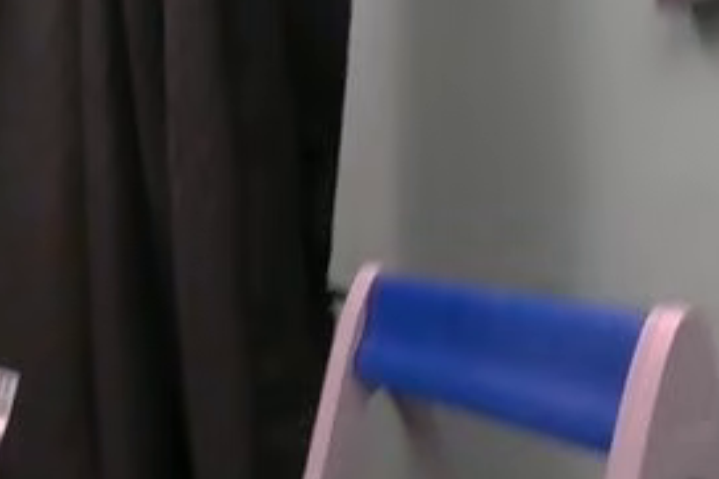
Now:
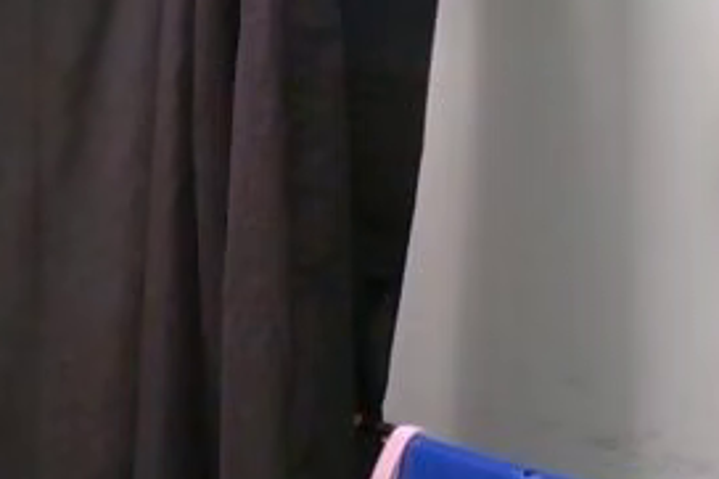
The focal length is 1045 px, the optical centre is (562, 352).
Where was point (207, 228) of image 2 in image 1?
[145, 97]
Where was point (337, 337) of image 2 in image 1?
[284, 198]
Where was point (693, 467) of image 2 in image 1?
[633, 305]
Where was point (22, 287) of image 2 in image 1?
out of view
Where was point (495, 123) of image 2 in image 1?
out of view
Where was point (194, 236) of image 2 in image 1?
[132, 106]
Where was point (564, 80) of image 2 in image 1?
out of view
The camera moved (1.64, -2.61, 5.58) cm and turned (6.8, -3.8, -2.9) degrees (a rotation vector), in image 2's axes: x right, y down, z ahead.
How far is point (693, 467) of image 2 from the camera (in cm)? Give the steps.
In image 1: (633, 305)
Lens distortion: small
Without the rotation = (633, 305) rotated by (-6.8, 3.8, 2.9) degrees = (702, 435)
Parallax in y = 435 - 467 = -32 px
Pixels from centre = 435 - 352 = 83 px
Depth = (focal length * move down - pixels from centre * move ahead) / parallax = (1045 * (-2.61) - 83 * 5.58) / (-32) = (-2727.45 - 463.14) / (-32) = -3190.59 / (-32) = 99.7 cm
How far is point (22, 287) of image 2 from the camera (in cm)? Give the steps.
In image 1: out of view, so can't triangulate
Estimated depth ~ 116.3 cm
